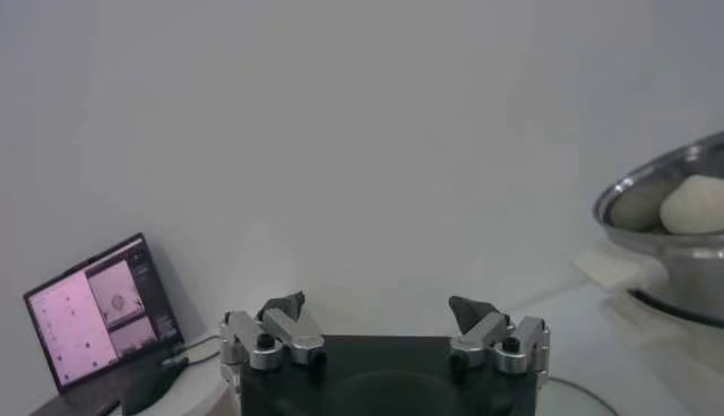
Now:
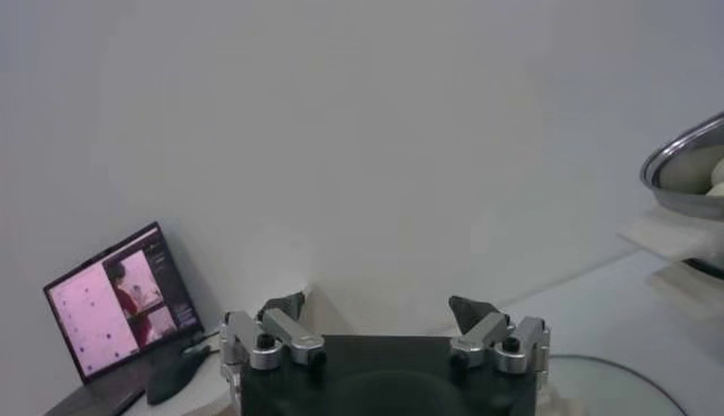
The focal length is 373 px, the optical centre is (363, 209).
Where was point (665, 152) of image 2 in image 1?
[617, 188]
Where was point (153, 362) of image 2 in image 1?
[130, 372]
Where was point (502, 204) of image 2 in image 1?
[477, 226]
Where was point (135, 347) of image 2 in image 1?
[113, 357]
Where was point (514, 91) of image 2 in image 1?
[489, 120]
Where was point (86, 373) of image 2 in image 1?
[62, 382]
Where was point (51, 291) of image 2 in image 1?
[31, 298]
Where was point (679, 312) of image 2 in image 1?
[634, 336]
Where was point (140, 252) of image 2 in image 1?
[124, 262]
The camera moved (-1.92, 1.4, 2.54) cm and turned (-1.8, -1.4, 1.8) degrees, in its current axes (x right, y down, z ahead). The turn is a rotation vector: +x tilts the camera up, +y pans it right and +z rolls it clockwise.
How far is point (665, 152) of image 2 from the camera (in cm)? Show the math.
Same point in image 1: (617, 188)
Lens distortion: small
Corrected for the turn = (617, 188) rotated by (1.8, 1.4, -1.8) degrees = (630, 167)
Disparity in x = 630 - 665 = -35 px
Pixels from centre = 630 - 363 = 267 px
Depth = (focal length * move right - pixels from centre * move ahead) / disparity = (373 * (-1.92) - 267 * 2.54) / (-35) = (-716.16 - 678.18) / (-35) = -1394.34 / (-35) = 39.8 cm
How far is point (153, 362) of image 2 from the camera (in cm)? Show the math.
Same point in image 1: (130, 372)
Lens distortion: small
Corrected for the turn = (130, 372) rotated by (1.8, 1.4, -1.8) degrees = (150, 363)
Disparity in x = 150 - 153 = -3 px, too small to triangulate
Estimated depth ~ 76.5 cm
